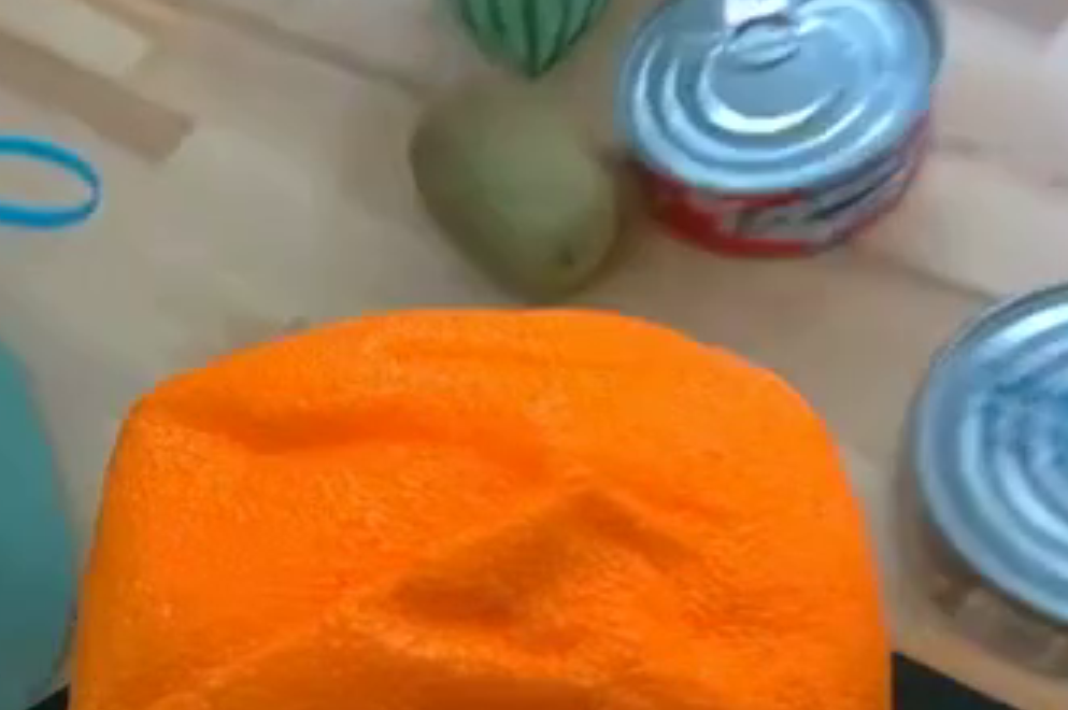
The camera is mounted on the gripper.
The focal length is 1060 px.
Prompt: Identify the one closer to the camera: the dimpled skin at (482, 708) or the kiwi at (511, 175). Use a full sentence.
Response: Between the dimpled skin at (482, 708) and the kiwi at (511, 175), the one that comes first in depth is the dimpled skin.

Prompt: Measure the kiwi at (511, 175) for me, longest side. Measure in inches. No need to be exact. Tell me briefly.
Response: Physically, the kiwi at (511, 175) is about 3 inches in length.

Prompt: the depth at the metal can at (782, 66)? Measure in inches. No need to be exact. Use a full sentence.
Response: The distance from the camera to the metal can at (782, 66) is 11 inches.

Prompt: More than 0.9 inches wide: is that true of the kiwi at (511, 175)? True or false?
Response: true

